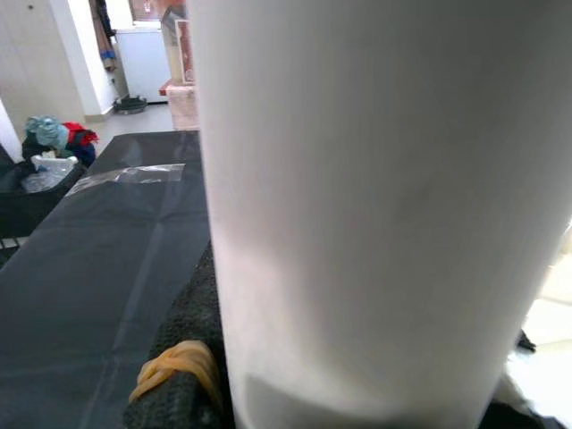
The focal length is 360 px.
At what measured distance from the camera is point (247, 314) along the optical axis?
0.207 feet

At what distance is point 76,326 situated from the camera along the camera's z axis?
0.32 meters

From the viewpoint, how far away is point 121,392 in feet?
0.86

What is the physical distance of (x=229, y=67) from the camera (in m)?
0.05

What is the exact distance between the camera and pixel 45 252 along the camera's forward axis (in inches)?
16.14

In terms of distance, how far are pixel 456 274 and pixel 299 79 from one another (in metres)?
0.04

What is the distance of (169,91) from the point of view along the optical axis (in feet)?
3.84

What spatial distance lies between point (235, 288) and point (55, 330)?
0.33 m

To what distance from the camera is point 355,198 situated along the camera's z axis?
0.05 meters

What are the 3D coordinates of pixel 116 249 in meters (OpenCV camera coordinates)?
(-0.193, 0.043, 0.409)

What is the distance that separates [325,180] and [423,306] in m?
0.03

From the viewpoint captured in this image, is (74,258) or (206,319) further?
(74,258)

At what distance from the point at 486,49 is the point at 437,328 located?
41 mm

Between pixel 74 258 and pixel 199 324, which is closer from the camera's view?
pixel 199 324

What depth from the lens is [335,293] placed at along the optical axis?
5.7 centimetres

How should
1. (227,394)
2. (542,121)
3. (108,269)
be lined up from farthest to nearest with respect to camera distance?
(108,269) > (227,394) > (542,121)

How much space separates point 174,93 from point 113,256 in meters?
0.90

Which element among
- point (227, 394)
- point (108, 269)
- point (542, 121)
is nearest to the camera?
point (542, 121)

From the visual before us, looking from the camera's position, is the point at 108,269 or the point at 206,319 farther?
the point at 108,269

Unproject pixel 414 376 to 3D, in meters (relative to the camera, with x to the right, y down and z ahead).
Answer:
(0.022, 0.028, 0.062)

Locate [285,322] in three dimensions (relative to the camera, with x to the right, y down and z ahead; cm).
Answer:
(0.0, 1.8, 6.0)

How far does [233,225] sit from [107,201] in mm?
505

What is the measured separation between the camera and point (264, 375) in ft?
0.21
